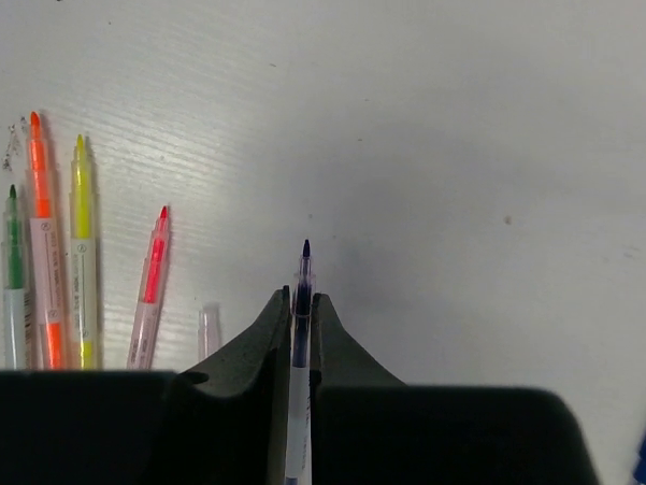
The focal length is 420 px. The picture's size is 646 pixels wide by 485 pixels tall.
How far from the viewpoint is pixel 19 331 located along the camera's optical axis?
0.190 meters

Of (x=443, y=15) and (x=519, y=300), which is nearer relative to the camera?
(x=443, y=15)

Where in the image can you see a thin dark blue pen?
[303,287]

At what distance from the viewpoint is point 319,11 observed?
19.6cm

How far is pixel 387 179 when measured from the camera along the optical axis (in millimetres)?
213

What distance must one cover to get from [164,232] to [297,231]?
6.3 centimetres

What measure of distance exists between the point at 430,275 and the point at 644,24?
0.174 metres

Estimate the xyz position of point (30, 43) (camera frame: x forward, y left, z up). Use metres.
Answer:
(0.179, 0.125, 0.085)

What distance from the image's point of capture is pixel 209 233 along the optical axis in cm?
20.3

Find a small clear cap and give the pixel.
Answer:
(210, 332)

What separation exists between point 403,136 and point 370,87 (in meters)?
0.029

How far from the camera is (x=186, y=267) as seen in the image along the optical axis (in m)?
0.204

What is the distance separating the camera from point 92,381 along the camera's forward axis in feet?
0.111

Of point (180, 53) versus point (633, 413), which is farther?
point (633, 413)

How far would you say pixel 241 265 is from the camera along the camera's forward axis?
8.19 inches

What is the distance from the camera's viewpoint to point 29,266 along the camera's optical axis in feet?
0.628

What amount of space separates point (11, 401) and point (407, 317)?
0.685 ft

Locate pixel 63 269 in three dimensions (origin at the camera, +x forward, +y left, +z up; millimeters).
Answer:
(194, 121, -13)

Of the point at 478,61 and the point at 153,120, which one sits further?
the point at 478,61
